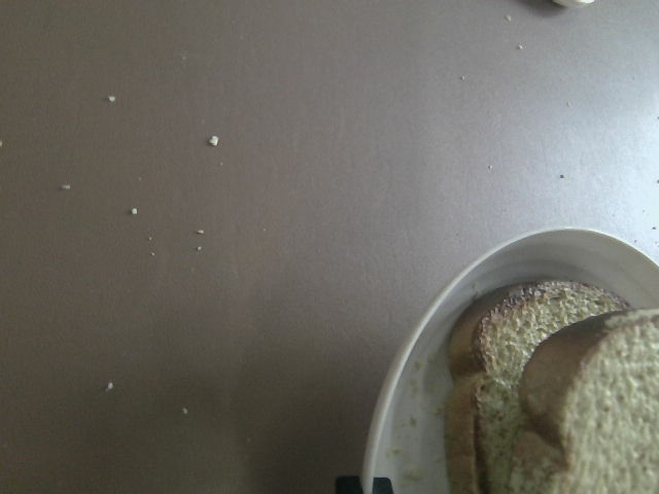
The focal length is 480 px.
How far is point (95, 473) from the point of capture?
15.8 centimetres

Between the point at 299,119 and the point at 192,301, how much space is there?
3.76 inches

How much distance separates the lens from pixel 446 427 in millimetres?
172

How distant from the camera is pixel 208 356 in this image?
182 mm

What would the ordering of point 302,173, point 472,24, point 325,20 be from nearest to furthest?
point 302,173 < point 325,20 < point 472,24

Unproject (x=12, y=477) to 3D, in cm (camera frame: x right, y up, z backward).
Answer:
(-9.9, -7.1, -14.8)

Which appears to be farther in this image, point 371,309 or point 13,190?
point 371,309

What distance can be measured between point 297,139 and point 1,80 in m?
0.113

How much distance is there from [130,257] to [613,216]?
299mm

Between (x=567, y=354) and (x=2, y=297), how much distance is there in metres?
0.183

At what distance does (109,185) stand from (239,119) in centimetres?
6.1

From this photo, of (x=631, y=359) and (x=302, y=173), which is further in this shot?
(x=302, y=173)

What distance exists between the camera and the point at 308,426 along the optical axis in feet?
0.638

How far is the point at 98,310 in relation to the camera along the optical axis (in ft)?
0.551

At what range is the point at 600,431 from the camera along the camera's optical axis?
14.1 cm

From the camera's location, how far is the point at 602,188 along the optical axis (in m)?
0.319

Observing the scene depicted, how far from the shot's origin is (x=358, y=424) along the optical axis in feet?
0.672

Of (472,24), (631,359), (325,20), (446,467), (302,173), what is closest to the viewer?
(631,359)

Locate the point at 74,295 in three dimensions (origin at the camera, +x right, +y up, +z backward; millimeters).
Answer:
(-88, -16, -165)

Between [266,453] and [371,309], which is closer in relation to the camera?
[266,453]

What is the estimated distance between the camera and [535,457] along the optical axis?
0.145m

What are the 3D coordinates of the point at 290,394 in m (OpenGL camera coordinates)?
(-0.016, -0.059, -0.194)

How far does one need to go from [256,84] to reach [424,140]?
0.093 metres
